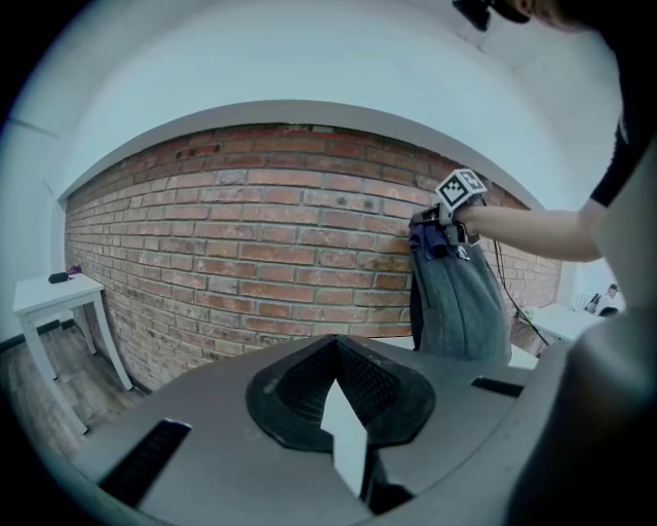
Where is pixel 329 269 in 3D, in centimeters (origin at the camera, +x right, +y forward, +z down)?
(-0.4, 46.1, 2.5)

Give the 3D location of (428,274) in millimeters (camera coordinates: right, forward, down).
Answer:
(236, 333, 32)

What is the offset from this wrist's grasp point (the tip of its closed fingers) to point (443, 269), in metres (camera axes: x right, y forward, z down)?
(0.268, 0.215, -0.034)

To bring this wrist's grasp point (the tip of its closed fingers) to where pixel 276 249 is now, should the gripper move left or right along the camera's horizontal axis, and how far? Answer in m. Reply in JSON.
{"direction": "left", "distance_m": 0.167}

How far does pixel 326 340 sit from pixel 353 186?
0.453 m

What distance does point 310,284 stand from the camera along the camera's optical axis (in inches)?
18.10

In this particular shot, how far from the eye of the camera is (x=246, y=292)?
447 mm

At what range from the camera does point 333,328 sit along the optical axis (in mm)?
479

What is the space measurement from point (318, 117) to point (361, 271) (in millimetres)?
477

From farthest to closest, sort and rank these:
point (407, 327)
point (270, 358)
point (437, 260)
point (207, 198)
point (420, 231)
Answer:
1. point (407, 327)
2. point (207, 198)
3. point (420, 231)
4. point (437, 260)
5. point (270, 358)

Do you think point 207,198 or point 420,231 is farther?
point 207,198

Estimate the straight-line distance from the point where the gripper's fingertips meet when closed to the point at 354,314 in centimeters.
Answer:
39.5

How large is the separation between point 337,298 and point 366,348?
1.276ft

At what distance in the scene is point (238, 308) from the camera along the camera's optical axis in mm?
450

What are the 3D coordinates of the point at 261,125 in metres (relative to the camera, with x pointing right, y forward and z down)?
(-0.233, 0.396, -0.459)

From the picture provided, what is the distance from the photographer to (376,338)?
1.609 ft

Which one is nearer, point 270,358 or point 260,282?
point 270,358

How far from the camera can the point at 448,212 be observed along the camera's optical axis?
0.926 feet

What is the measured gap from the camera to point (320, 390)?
86 millimetres

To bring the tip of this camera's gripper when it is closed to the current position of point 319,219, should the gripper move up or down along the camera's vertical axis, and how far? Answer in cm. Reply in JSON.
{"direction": "up", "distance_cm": 17.8}

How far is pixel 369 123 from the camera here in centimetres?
34.8

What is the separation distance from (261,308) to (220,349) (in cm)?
26.4

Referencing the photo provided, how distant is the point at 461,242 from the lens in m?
0.292

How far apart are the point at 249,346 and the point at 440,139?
36.21 inches

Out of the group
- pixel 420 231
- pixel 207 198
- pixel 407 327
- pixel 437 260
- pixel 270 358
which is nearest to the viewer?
pixel 270 358

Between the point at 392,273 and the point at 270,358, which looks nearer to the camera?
the point at 270,358

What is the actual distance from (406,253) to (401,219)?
111 mm
